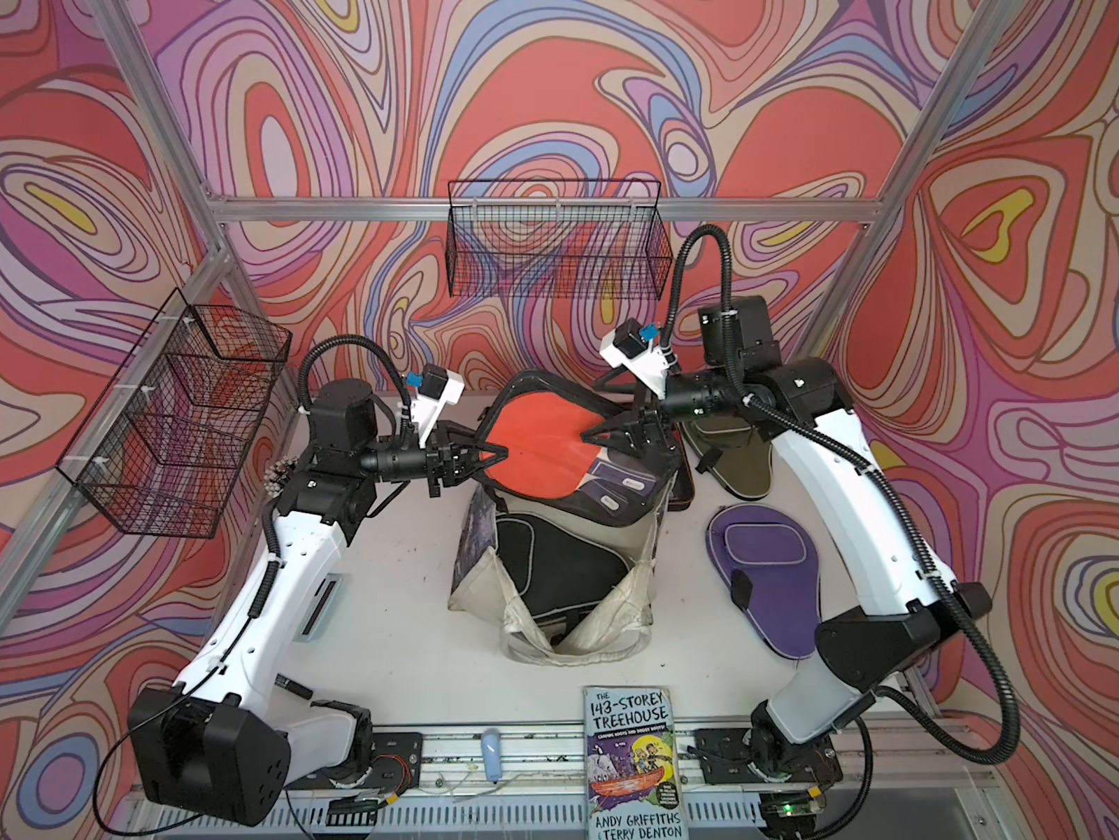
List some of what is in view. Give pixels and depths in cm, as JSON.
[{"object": "green circuit board", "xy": [347, 811], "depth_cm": 72.1}, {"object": "right base connector box", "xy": [785, 814], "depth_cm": 71.6}]
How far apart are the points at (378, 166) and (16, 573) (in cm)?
75.5
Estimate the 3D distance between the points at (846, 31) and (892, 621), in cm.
82.2
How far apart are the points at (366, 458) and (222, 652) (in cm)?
24.0
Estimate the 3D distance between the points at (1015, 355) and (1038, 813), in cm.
60.9
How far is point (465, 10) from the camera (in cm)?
72.3
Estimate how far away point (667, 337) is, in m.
0.552
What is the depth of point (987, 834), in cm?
70.1
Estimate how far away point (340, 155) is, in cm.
85.9
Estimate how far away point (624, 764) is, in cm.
72.1
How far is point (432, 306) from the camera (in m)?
1.088
